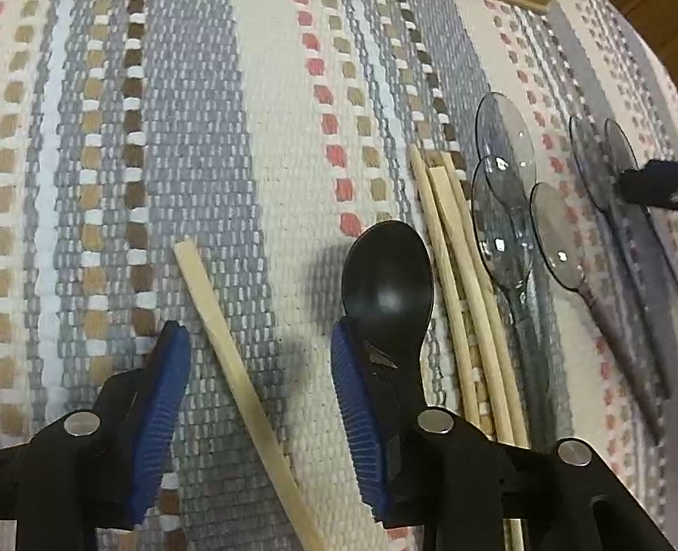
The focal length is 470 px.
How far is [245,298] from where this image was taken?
0.447 ft

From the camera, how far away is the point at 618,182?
0.242 m

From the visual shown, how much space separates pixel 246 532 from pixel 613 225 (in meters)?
0.228

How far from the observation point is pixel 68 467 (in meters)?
0.061

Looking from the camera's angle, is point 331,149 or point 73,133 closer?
point 73,133

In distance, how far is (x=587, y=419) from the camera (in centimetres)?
18.8

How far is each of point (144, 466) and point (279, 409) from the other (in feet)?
0.207

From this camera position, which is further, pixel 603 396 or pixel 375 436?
pixel 603 396

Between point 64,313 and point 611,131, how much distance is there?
30.5 centimetres

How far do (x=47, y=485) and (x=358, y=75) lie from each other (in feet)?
0.561

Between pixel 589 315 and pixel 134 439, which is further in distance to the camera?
pixel 589 315

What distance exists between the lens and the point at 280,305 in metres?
0.140

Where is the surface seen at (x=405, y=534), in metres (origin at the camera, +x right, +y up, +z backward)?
(0.025, -0.086, -0.140)

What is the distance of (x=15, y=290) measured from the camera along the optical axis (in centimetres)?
10.7

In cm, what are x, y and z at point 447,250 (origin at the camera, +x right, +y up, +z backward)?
(4.1, 0.9, -17.3)

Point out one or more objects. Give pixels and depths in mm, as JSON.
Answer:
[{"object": "black spoon", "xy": [388, 293], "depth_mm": 137}, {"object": "single chopstick", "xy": [256, 401], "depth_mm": 129}, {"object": "striped woven mat", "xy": [79, 140], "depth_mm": 124}]

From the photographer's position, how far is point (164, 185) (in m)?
0.133

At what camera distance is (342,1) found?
18.3 centimetres
